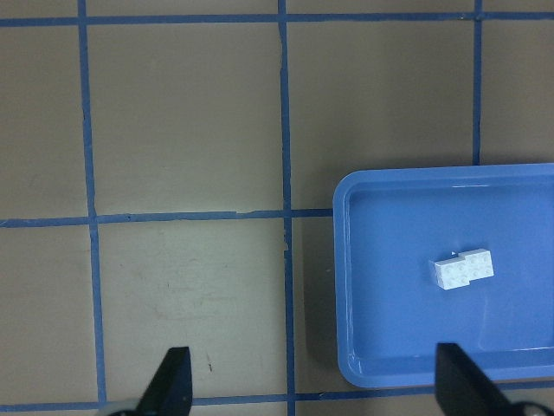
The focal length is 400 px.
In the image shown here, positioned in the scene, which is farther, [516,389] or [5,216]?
[516,389]

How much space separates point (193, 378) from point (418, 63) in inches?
19.22

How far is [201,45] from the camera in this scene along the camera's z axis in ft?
1.60

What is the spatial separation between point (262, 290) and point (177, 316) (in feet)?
0.37

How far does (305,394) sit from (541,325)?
322 mm

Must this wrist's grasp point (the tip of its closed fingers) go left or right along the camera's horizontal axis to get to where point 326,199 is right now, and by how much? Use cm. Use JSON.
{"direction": "right", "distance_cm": 4.7}

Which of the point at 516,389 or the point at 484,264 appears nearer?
the point at 484,264

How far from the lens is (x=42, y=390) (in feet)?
1.67

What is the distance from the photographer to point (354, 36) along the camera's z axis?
494 millimetres

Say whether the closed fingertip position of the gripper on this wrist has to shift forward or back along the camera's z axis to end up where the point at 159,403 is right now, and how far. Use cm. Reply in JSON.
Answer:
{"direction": "back", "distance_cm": 5.0}

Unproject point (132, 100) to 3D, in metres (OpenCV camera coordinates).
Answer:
(-0.178, -0.133, 0.489)

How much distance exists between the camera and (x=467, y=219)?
1.679 ft

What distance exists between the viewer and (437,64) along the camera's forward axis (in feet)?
1.64

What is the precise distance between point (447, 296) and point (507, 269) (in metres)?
0.09

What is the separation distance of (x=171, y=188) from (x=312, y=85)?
0.707 feet

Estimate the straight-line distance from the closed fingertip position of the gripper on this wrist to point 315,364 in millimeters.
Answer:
388

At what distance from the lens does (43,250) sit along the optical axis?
49.8cm

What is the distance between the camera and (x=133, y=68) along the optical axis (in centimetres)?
48.7

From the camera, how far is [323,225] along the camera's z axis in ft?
1.67

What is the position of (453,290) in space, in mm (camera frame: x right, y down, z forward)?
(224, 105, 518)

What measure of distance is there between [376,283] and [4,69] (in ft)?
1.73

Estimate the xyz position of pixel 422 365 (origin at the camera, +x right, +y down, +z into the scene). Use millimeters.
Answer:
(182, 197, 509)

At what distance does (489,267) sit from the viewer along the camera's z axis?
497 mm

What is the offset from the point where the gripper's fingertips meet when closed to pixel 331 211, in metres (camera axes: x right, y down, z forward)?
(0.053, -0.055, 0.347)
